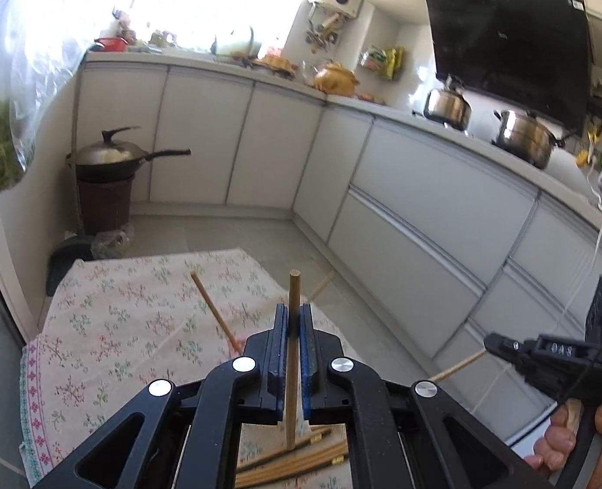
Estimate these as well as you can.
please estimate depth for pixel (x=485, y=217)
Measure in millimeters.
654

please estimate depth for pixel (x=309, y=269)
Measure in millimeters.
1255

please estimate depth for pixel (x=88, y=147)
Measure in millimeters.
704

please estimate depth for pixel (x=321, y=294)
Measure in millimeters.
1114

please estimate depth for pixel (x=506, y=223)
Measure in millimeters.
596

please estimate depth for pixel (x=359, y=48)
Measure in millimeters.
1398

